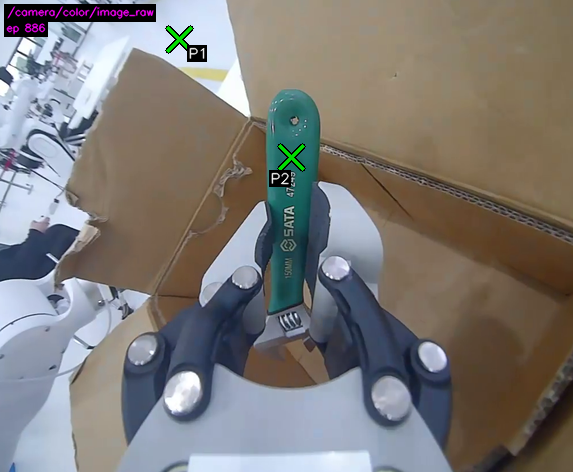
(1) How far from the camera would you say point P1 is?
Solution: About 280.8 cm.
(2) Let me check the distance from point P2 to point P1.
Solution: About 364.4 cm.
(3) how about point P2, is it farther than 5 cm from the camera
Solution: Yes.
